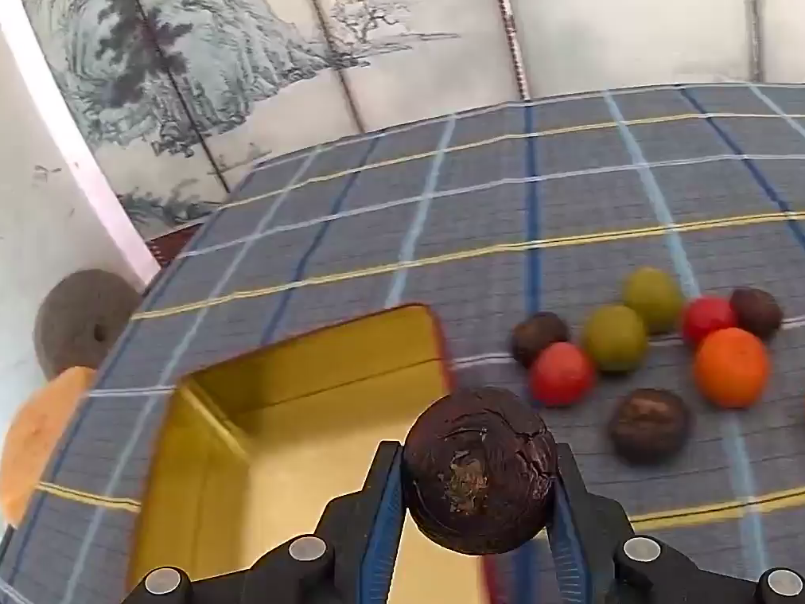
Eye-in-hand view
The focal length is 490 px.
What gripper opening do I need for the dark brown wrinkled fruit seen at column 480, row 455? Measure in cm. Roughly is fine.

Around 4 cm.

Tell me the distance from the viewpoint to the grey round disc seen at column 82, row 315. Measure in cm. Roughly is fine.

Around 123 cm.

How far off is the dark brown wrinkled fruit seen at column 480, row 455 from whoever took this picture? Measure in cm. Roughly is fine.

Around 10 cm.

